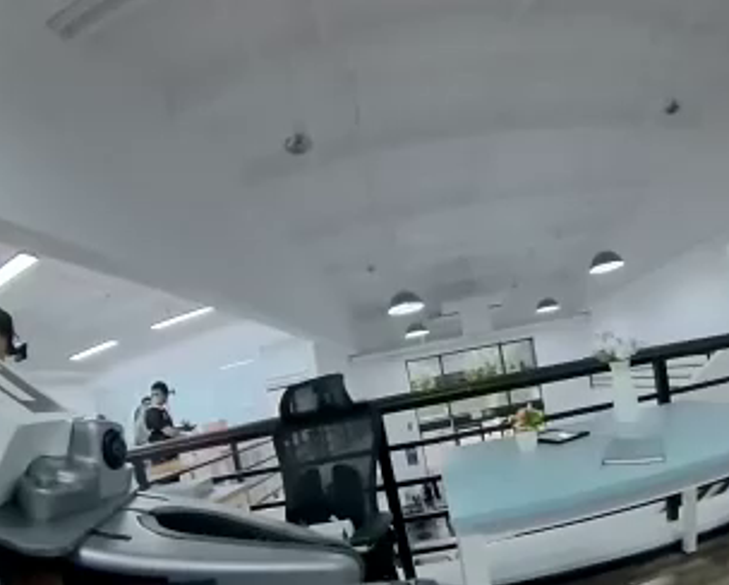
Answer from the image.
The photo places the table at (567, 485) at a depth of 2.1 feet.
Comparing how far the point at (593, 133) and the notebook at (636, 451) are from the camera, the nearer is the notebook at (636, 451).
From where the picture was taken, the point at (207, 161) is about 10.7 feet away.
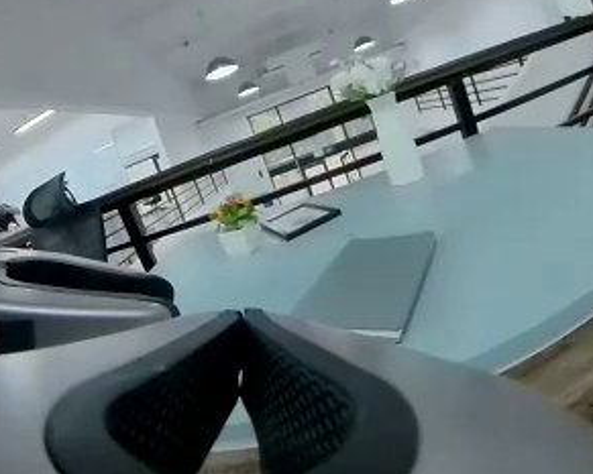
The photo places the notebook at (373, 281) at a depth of 1.4 feet.
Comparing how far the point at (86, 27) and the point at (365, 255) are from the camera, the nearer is the point at (365, 255).
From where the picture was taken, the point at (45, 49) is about 7.2 feet away.
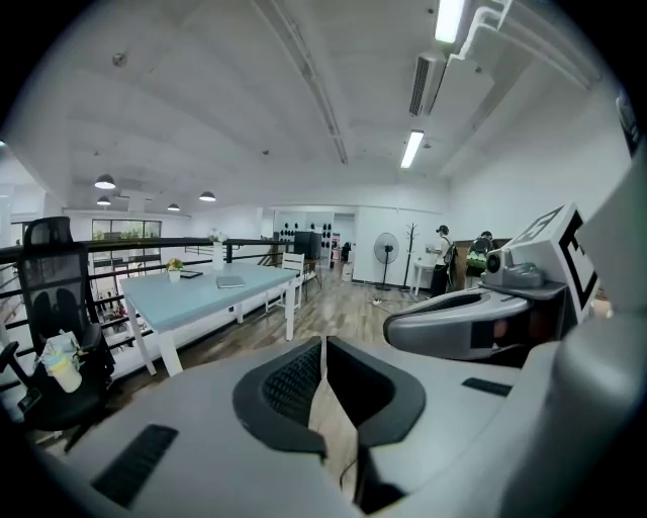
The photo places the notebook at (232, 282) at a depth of 2.7 feet.
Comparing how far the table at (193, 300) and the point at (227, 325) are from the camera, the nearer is the table at (193, 300).
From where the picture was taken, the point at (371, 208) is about 12.8 feet away.
